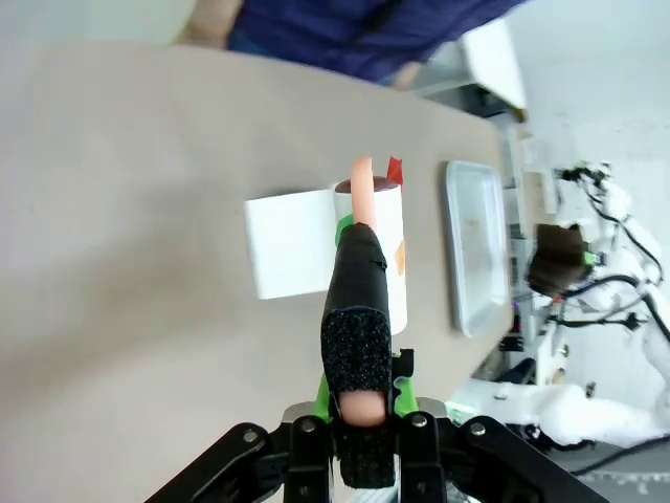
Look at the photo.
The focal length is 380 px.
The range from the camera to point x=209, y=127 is 13.4 in.
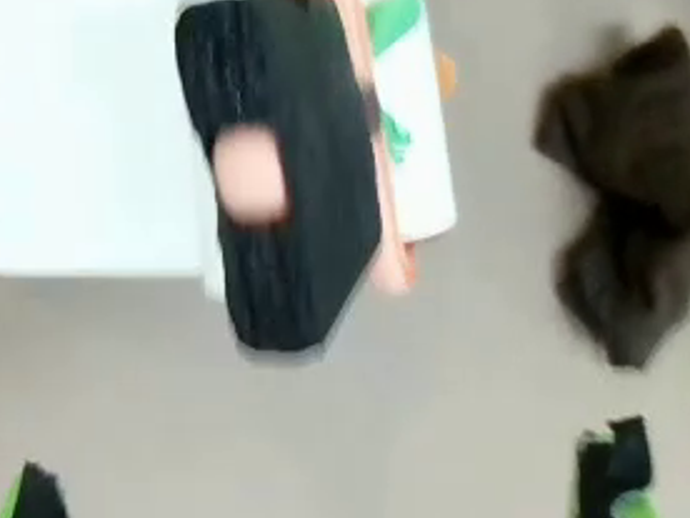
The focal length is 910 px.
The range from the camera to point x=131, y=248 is 10.9 in.
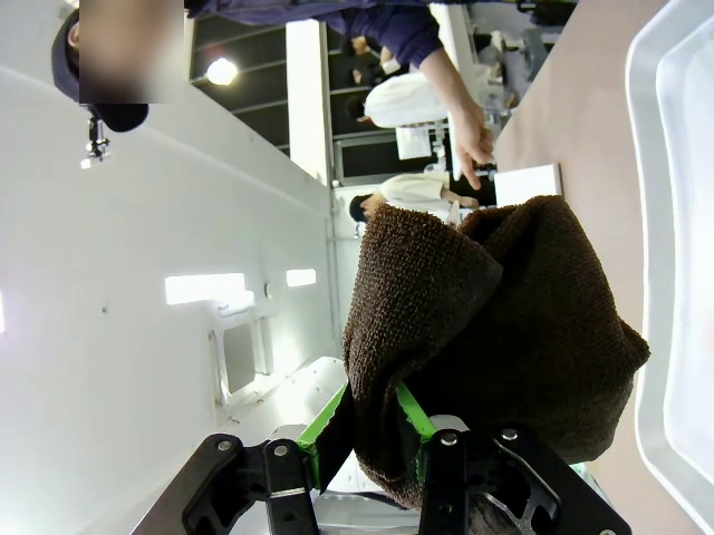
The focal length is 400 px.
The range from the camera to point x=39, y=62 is 48.9 in.
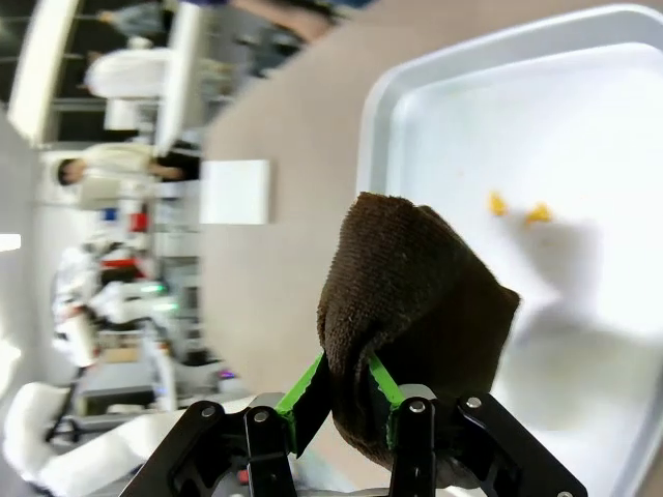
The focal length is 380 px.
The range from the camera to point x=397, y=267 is 5.0 in.
